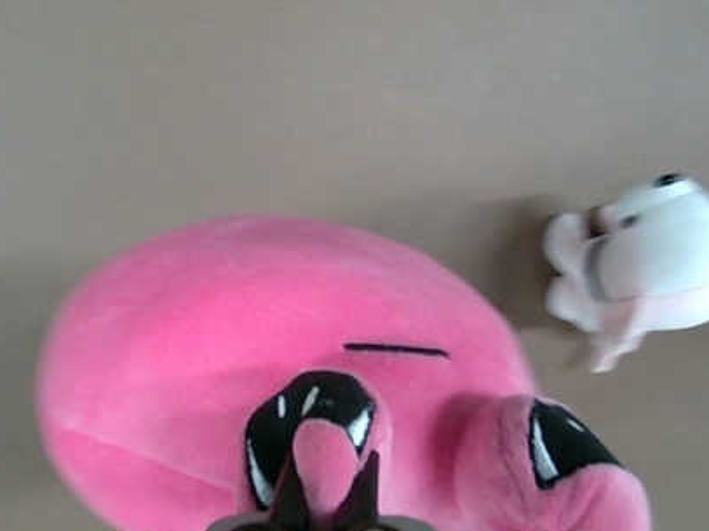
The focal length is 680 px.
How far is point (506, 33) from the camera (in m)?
0.563
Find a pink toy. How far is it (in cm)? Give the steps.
Pixel: (234, 345)
Endpoints: (40, 369), (576, 419)
Apparent size = sqrt((576 - 40)^2 + (419 - 369)^2) = 538 px
Physical size: about 14.3 cm
Distance from the camera = focal length * physical size / apparent size = 680 * 14.3 / 538 = 18.1 cm
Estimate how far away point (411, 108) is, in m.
0.549
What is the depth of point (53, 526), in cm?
51.3
